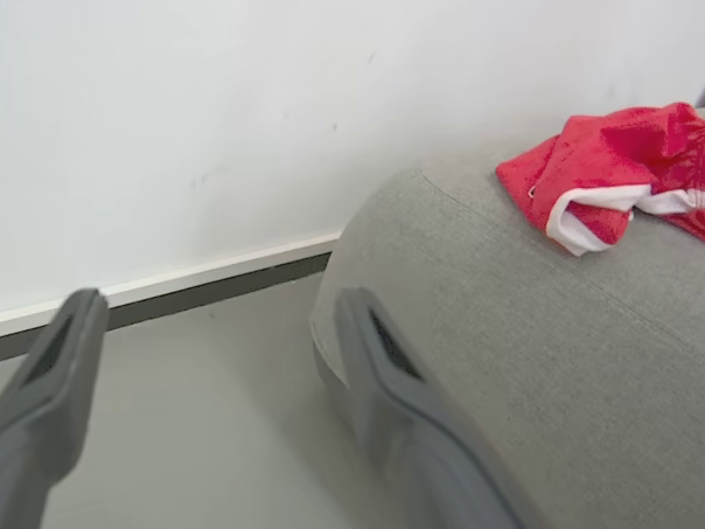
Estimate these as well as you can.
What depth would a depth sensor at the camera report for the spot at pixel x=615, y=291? That's 44.9 centimeters.
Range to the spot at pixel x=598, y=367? Its depth is about 43.5 centimeters.
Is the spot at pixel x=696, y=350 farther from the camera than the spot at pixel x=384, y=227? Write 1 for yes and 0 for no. 0
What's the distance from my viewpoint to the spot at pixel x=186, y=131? It's roughly 60.4 centimeters from the lens.
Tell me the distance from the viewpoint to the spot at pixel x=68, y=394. Roughly 7.5 centimeters.
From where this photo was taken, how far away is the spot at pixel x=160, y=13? It's about 51.0 centimeters away.
